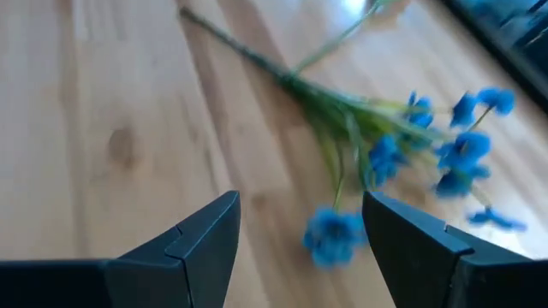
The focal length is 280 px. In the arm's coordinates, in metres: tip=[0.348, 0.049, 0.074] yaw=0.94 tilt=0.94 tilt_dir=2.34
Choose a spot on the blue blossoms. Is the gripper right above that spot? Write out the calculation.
Blue blossoms: pixel (386, 146)
Going straight down, the gripper lands at: (266, 251)
Offset right in the picture ≈ 0.085 m
Offset up in the picture ≈ 0.076 m
Picture right, in the arm's axes = (cos(yaw), sin(yaw)) = (cos(0.94), sin(0.94)) = (0.590, 0.808)
Picture up, in the arm's axes = (-sin(yaw), cos(yaw)) = (-0.808, 0.590)
Move = offset right × picture right + offset up × picture up = 0.085 × (0.590, 0.808) + 0.076 × (-0.808, 0.590) = (-0.011, 0.114) m
New position = tip + move = (0.348, 0.049) + (-0.011, 0.114) = (0.337, 0.163) m
Length of the move = √((-0.011)² + 0.114²) = 0.115 m
Lined up (within 0.02 m)? 0.115 ≥ 0.02, so no
